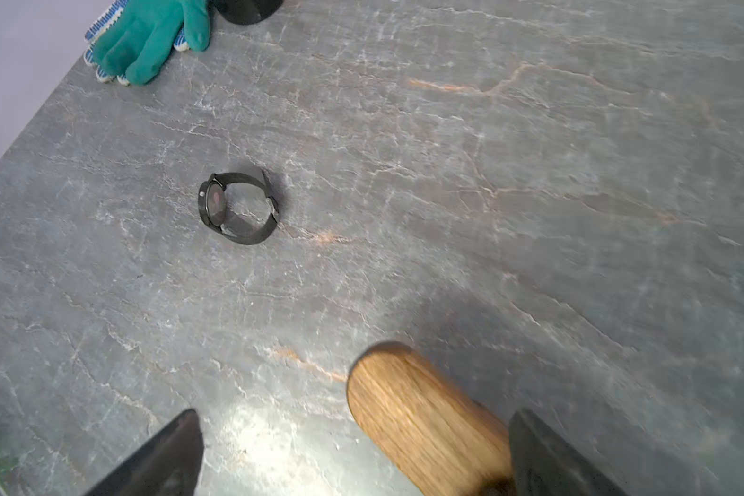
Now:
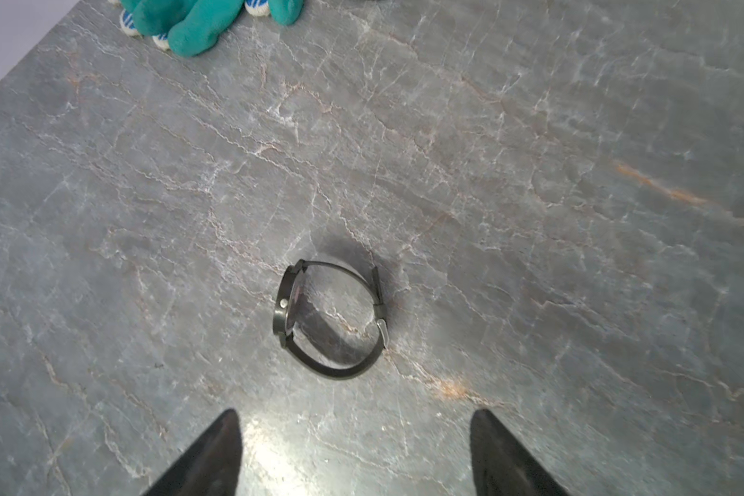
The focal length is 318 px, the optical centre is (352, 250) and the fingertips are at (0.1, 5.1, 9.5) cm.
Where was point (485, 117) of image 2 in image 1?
[328, 73]
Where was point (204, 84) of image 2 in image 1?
[153, 99]
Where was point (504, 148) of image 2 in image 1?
[342, 88]
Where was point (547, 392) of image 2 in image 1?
[383, 223]
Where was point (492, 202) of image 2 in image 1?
[337, 122]
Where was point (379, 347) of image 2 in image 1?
[272, 219]
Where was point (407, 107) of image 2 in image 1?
[281, 80]
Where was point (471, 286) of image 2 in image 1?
[330, 173]
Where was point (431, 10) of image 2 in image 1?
[289, 21]
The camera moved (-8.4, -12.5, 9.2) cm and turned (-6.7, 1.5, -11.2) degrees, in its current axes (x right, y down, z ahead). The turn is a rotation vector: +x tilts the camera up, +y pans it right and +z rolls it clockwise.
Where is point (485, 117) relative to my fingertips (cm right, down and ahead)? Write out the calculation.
Match in image 1: (328, 73)
Lens distortion: small
With the camera's turn undone = (328, 73) rotated by (6.7, -1.5, 11.2) degrees = (359, 18)
Shift in x = 359 - 485 = -126 px
Pixels from centre = 359 - 352 = 7 px
Depth = (focal length * move right - pixels from centre * move ahead) / shift = (318 * (-8.4) - 7 * 9.2) / (-126) = (-2671.2 - 64.4) / (-126) = -2735.6 / (-126) = 21.7 cm
Right of the camera: about 9.1 cm
Down from the camera: about -8.4 cm
Offset = (right, down, depth) - fingertips = (9.1, -8.4, 21.7) - (0.1, 5.1, 9.5) = (9.0, -13.5, 12.2) cm
Would the fingertips close on that exact spot? no
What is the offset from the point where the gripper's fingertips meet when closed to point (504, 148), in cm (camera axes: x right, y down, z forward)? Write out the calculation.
Match in image 1: (342, 88)
Lens distortion: small
With the camera's turn undone = (342, 88) rotated by (6.7, -1.5, 11.2) degrees = (370, 39)
Shift in x = 370 - 504 = -134 px
Pixels from centre = 370 - 352 = 18 px
Depth = (focal length * move right - pixels from centre * move ahead) / shift = (318 * (-8.4) - 18 * 9.2) / (-134) = (-2671.2 - 165.6) / (-134) = -2836.8 / (-134) = 21.2 cm
Right of the camera: about 10.1 cm
Down from the camera: about -6.3 cm
Offset = (right, down, depth) - fingertips = (10.1, -6.3, 21.2) - (0.1, 5.1, 9.5) = (10.0, -11.4, 11.7) cm
Would the fingertips close on that exact spot? no
